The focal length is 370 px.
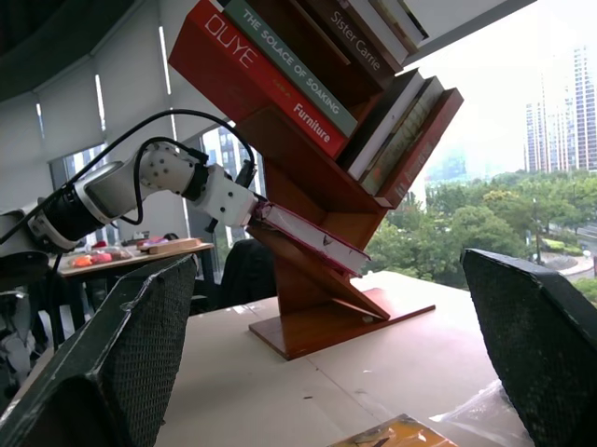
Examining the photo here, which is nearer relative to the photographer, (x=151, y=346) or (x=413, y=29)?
(x=151, y=346)

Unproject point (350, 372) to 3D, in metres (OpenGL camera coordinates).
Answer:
(0.064, -0.170, -0.431)

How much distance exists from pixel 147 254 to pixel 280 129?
1286 mm

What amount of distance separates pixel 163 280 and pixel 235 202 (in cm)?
38.8

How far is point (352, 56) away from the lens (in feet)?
1.487

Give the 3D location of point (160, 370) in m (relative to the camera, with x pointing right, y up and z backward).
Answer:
(-0.027, -0.029, -0.075)

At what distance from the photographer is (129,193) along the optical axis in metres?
0.437

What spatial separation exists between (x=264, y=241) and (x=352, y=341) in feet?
0.605

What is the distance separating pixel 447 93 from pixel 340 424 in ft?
1.465

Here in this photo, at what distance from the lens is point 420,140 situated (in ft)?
1.623

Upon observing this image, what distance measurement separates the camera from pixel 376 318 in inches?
21.29

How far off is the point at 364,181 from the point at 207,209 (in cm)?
20.3

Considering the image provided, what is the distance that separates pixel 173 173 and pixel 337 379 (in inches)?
12.17

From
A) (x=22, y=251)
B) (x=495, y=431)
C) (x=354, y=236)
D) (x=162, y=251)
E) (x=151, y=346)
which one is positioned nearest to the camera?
(x=151, y=346)

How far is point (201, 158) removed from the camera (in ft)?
1.544

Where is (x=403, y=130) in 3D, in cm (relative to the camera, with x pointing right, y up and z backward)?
(14.8, 13.1, -50.5)

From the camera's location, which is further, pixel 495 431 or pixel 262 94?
pixel 262 94

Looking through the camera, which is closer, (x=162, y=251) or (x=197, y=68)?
(x=197, y=68)

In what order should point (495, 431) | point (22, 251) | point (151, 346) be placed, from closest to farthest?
point (151, 346) → point (495, 431) → point (22, 251)

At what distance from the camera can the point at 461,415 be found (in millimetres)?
317

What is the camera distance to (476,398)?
13.37 inches

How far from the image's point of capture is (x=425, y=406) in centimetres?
34.0

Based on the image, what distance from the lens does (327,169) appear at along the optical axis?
0.482m
